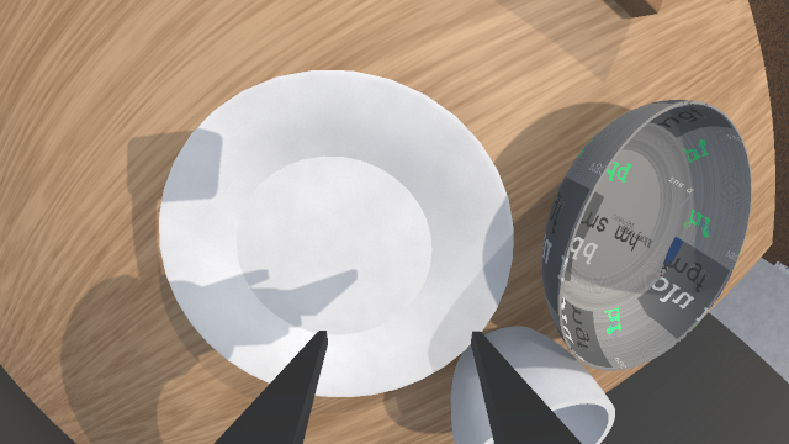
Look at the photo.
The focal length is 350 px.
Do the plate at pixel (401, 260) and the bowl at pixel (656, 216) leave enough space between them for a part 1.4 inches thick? no
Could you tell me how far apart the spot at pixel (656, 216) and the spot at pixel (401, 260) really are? around 7.4 inches
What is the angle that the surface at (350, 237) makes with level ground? around 0 degrees
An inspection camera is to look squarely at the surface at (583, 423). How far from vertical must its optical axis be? around 88 degrees
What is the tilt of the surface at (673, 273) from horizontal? around 54 degrees
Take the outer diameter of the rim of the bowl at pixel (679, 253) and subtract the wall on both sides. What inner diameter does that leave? around 6.2 inches
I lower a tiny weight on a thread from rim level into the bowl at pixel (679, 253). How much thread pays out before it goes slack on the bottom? around 2.4 inches
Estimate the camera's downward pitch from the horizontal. around 69 degrees
